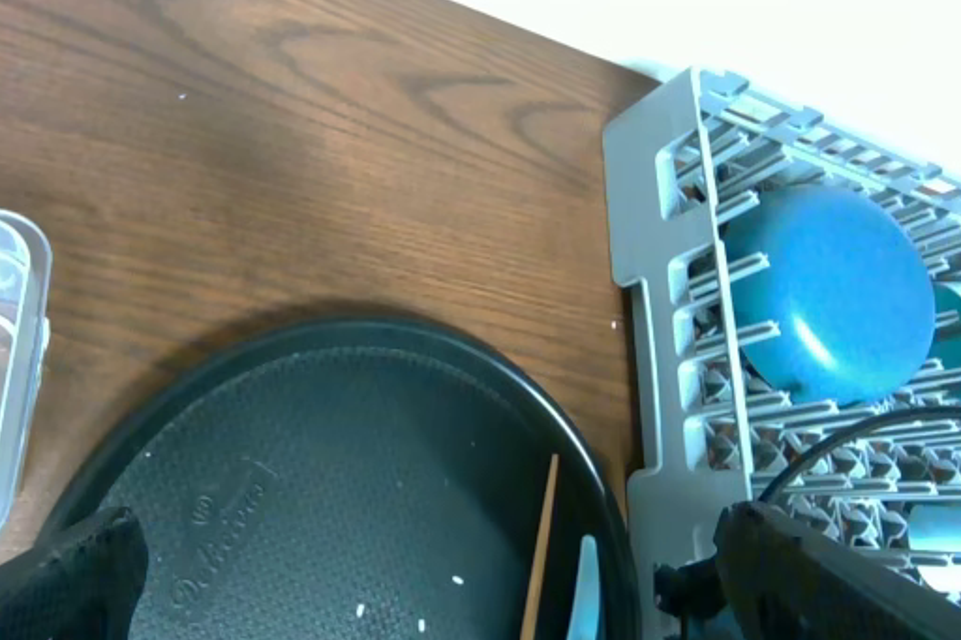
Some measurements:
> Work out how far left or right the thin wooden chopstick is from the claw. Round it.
8 cm to the right.
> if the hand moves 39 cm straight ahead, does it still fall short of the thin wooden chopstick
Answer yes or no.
No.
